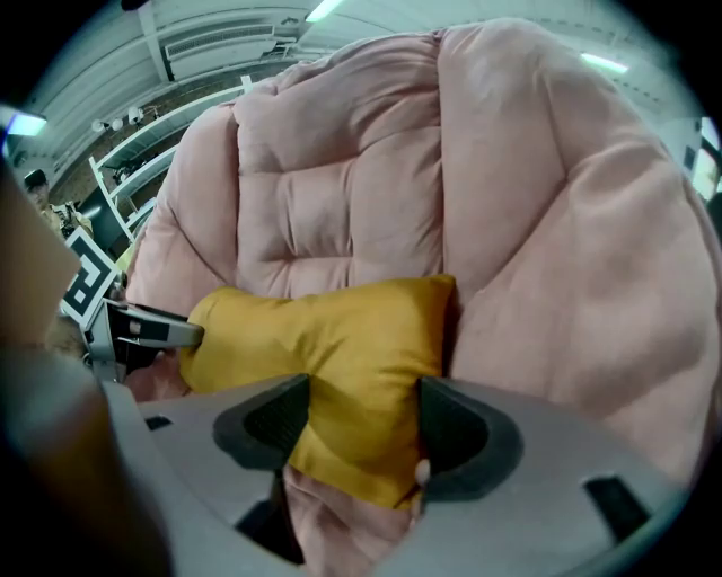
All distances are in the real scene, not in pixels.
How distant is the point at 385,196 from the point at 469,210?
95 mm

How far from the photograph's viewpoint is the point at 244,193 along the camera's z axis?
0.239 meters

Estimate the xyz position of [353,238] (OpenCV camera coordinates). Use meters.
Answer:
(-0.012, -0.068, 0.215)

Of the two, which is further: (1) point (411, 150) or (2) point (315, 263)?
(2) point (315, 263)

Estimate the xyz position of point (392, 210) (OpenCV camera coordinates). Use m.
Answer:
(0.033, -0.091, 0.180)

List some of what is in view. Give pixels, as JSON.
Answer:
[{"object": "pillow", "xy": [340, 327]}]

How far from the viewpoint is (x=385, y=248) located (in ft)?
0.632

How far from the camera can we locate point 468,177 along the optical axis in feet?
0.382

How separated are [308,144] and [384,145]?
11.1cm

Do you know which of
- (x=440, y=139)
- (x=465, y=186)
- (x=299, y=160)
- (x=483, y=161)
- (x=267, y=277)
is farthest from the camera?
(x=267, y=277)

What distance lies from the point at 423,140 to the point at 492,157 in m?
0.099

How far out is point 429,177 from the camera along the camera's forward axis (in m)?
0.159

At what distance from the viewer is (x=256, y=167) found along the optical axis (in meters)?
0.222

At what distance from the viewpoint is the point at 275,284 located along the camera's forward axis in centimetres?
26.5

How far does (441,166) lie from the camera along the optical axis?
0.154 metres

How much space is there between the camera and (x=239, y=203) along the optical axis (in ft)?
0.817

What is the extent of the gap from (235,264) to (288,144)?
226 mm
